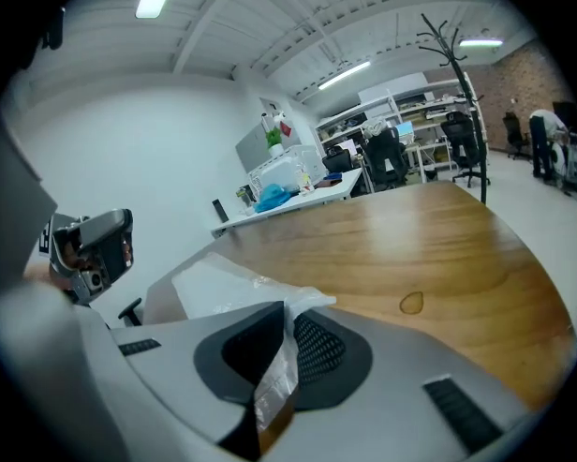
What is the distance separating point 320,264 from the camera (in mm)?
199

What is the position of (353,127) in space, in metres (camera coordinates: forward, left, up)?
(2.388, -1.364, 2.165)

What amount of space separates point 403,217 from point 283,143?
1315 mm

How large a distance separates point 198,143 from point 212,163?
248mm

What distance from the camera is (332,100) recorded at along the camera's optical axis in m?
2.615

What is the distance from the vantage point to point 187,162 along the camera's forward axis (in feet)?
3.410

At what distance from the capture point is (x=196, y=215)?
3.594ft

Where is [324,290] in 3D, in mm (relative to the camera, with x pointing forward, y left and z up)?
(154, -42, -69)

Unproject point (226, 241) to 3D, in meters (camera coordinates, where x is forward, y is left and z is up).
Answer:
(0.604, 0.281, -0.047)

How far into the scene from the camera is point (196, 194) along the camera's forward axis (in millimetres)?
1102

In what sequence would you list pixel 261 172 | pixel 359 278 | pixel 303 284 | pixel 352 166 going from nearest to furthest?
pixel 359 278
pixel 303 284
pixel 261 172
pixel 352 166

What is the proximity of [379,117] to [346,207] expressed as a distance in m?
1.632

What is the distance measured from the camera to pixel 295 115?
2475mm

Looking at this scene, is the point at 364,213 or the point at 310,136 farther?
the point at 310,136

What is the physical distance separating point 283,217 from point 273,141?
573 millimetres

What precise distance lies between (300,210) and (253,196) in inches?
30.60

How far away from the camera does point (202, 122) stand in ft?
3.672

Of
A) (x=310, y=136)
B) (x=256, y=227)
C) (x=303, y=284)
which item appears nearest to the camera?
(x=303, y=284)

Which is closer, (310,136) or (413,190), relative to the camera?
(413,190)

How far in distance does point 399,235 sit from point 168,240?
4.370ft

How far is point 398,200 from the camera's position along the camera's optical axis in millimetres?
263

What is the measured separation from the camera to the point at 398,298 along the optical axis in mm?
101

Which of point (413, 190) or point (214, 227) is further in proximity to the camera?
point (214, 227)
